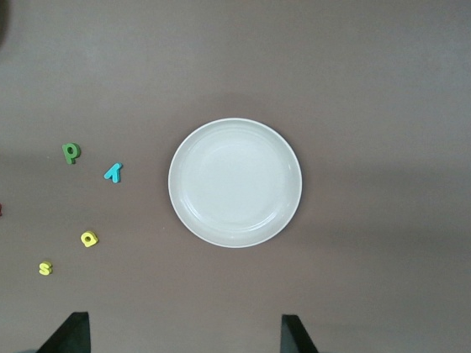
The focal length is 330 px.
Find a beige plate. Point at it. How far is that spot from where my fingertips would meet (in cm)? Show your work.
Where the fingertips would meet: at (188, 321), depth ~ 16.4 cm
Beige plate: at (235, 182), depth ~ 50.3 cm
Forward = object depth - fingertip depth = 50.3 - 16.4 = 33.9 cm
Right of the fingertips ~ 5.0 cm
Down from the fingertips ~ -9.1 cm
Distance = sqrt(forward**2 + right**2 + down**2) = sqrt(33.9**2 + 5.0**2 + (-9.1)**2) = 35.5 cm
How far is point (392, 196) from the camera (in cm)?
47.7
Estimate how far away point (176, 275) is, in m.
0.574
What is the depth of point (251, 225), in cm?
51.9
